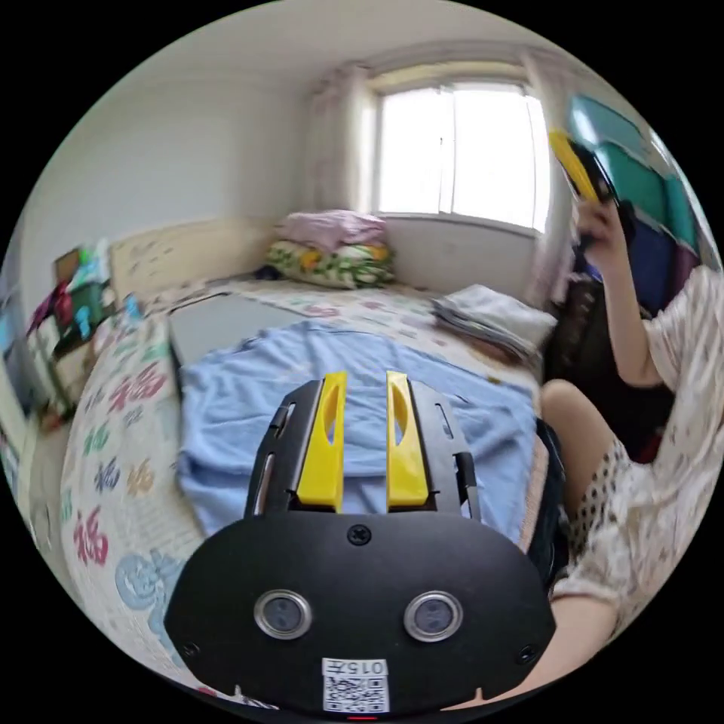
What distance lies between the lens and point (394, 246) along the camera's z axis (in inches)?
91.45

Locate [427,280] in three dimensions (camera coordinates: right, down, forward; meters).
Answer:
(0.739, -1.041, 2.306)

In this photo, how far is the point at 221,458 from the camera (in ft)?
1.21

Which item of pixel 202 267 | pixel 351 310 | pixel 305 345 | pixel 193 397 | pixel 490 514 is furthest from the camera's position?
pixel 202 267

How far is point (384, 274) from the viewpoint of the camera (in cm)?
226.9

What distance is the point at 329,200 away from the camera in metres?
2.31

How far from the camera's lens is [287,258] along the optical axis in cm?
225.3

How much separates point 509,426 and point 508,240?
2.08 meters

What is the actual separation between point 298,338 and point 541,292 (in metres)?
1.99

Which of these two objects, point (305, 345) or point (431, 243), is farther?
point (431, 243)

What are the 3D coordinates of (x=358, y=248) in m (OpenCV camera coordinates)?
(-0.061, -1.260, 2.004)

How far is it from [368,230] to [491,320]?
1733mm

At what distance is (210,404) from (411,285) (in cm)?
247.5

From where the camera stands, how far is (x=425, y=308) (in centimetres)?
157.5

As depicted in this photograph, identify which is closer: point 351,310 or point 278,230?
point 351,310

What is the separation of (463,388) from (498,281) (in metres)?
1.82

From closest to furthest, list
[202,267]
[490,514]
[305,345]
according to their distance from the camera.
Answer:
[490,514]
[305,345]
[202,267]

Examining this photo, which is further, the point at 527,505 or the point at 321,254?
the point at 321,254

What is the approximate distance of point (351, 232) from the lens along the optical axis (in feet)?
6.20

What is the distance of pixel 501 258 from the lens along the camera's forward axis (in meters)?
1.70

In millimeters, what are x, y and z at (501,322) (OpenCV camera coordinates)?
(729, -251, 978)

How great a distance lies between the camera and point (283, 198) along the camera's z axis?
228.7cm

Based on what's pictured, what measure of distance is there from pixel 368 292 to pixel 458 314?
107.7cm
